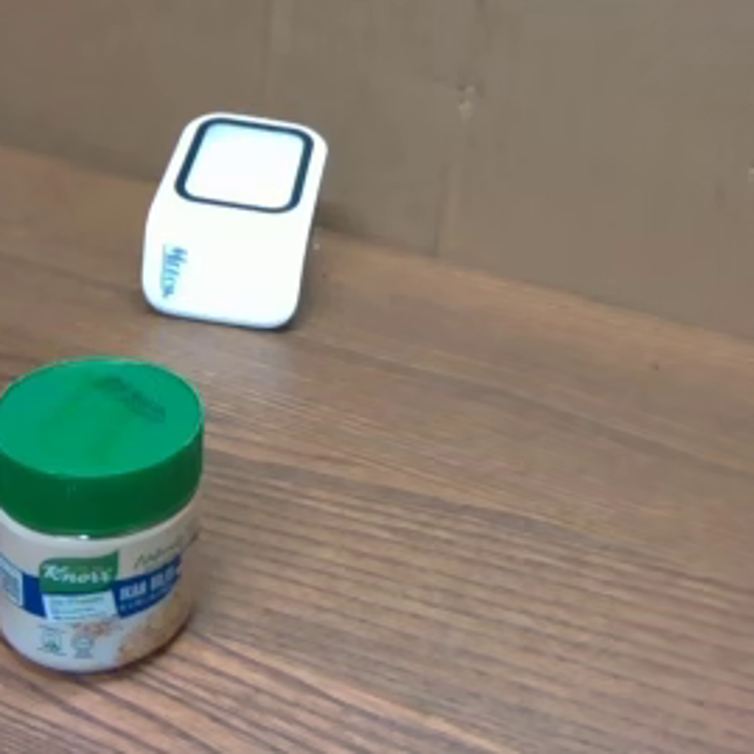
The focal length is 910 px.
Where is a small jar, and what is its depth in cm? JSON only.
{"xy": [93, 452], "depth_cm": 26.6}
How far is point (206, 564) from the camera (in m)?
0.351
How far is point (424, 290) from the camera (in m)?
0.610
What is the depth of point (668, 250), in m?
0.614
